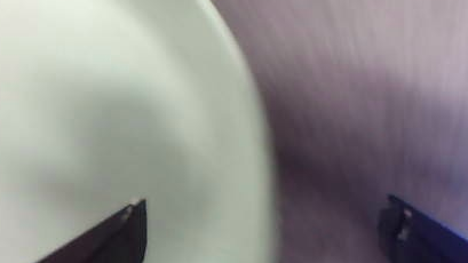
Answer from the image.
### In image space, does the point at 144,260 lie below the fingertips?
Yes.

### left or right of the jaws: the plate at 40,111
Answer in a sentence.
Relative to my fingers, the plate at 40,111 is on my left.

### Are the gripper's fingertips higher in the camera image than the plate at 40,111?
No.

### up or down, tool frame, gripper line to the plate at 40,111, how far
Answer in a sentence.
To bring the jaws onto the plate at 40,111 vertically in the wrist view, the gripper should travel 0.3 centimetres up.

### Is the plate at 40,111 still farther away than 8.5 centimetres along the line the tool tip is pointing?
No

